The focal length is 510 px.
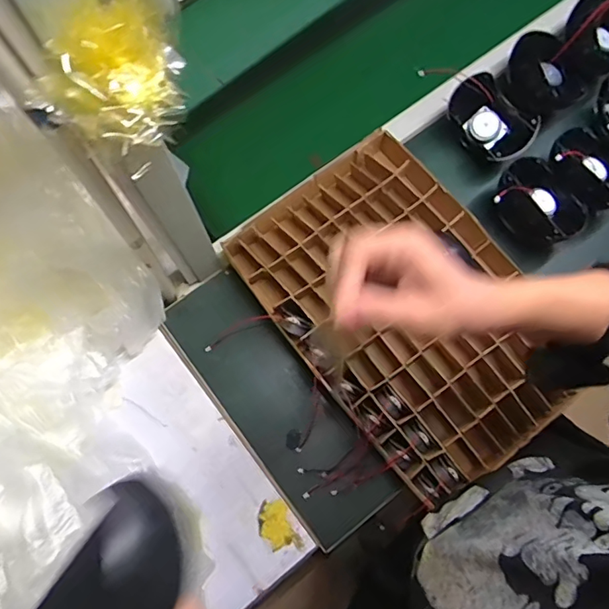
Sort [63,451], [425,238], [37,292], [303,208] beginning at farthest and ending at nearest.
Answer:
[303,208]
[37,292]
[63,451]
[425,238]

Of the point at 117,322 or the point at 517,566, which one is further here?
the point at 117,322

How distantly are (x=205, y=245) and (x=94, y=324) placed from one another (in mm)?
172

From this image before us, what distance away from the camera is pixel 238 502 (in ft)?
2.158

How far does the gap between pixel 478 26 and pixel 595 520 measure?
1.415 m

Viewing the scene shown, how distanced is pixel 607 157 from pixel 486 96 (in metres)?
0.198

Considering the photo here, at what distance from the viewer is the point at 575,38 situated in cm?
76.1

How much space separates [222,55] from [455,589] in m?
1.058

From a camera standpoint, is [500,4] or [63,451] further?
[500,4]

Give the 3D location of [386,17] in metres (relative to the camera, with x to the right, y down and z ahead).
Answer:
(0.237, -0.825, 1.461)

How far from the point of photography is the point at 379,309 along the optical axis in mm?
319

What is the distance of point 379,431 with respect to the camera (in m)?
0.649

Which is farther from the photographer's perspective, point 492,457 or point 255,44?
point 255,44

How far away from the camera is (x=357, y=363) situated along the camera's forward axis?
69.0 centimetres

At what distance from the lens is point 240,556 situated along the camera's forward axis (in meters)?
0.640

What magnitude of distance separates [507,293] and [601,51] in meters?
0.674

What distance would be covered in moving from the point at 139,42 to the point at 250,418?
19.71 inches

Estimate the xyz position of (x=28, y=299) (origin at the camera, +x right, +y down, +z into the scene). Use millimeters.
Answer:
(-347, -6, 638)

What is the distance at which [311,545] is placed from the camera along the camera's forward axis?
2.111ft

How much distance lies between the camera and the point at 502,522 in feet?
1.291

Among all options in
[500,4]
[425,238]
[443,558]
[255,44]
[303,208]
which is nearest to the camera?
[425,238]

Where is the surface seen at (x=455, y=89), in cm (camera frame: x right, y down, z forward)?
(22.5, -32.2, 75.9)

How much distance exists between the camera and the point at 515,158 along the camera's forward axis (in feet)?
2.402
